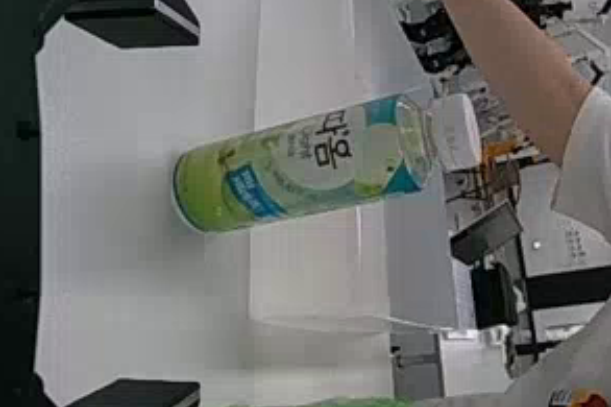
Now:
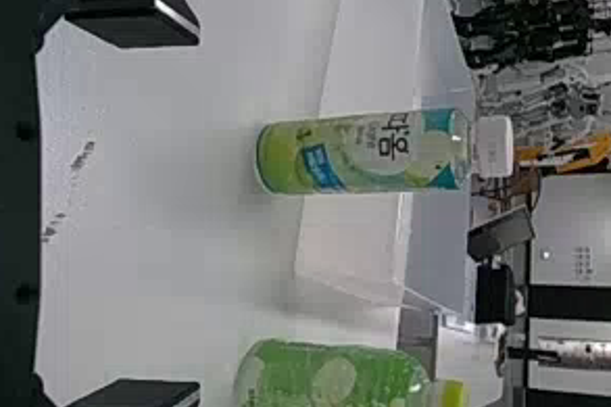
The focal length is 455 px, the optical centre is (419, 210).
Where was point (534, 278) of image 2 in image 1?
[530, 271]
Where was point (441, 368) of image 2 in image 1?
[449, 383]
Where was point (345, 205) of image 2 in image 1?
[296, 232]
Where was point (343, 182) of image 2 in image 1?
[282, 206]
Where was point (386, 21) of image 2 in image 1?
[315, 17]
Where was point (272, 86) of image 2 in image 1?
[184, 107]
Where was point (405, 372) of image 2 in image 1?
out of view
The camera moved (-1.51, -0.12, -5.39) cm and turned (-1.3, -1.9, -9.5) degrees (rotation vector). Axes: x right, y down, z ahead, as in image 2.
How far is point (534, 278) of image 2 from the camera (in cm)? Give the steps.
Same point in image 1: (530, 271)
Lens distortion: small
With the camera's turn undone = (530, 271) rotated by (1.3, 1.9, 9.5) degrees = (535, 280)
Parallax in y = 280 - 278 = 2 px, too small to triangulate
Estimated depth ≈ 724.0 cm
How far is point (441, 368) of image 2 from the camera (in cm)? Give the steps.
Same point in image 1: (449, 383)
Lens distortion: small
With the camera's turn undone = (449, 383) rotated by (1.3, 1.9, 9.5) degrees = (436, 375)
Parallax in y = 375 - 368 = 7 px, too small to triangulate
Estimated depth ≈ 123.9 cm
